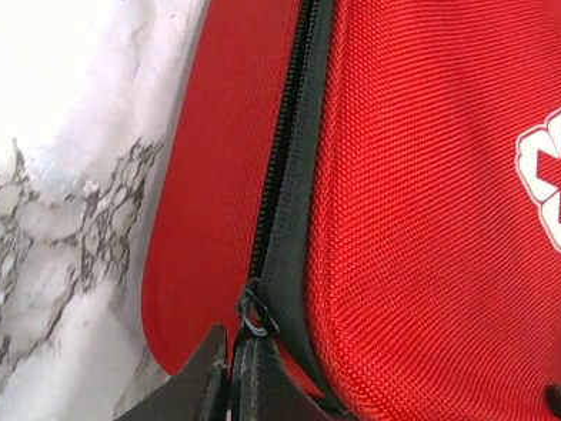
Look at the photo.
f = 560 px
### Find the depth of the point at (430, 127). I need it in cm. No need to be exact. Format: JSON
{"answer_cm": 18}

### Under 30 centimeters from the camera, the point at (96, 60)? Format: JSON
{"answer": true}

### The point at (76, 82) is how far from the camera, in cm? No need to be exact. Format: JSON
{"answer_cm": 22}

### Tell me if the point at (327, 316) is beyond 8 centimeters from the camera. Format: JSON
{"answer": true}

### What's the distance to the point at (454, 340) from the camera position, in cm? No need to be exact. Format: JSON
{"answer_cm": 16}

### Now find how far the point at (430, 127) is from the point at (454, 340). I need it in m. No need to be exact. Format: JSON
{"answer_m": 0.07}

